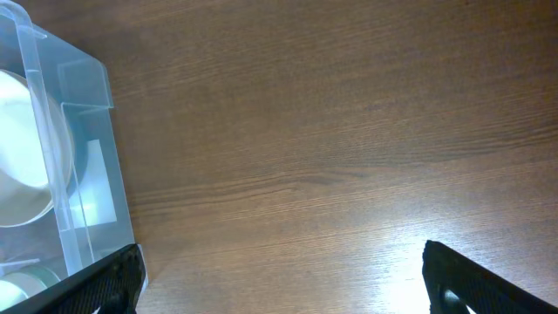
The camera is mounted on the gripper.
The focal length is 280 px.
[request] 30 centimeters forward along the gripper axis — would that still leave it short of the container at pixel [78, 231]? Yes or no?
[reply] No
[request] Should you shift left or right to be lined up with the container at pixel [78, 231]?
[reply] The container at pixel [78, 231]? left.
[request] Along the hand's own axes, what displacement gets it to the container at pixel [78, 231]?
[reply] You'd move 21.0 centimeters to the left, 12.4 centimeters down and 16.3 centimeters forward.
